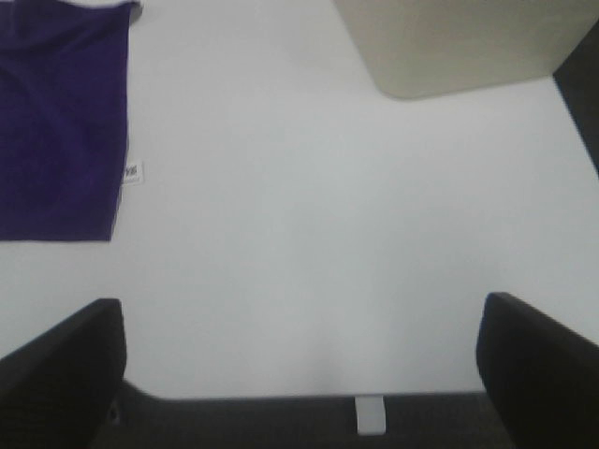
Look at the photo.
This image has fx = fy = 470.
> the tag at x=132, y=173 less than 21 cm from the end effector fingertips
No
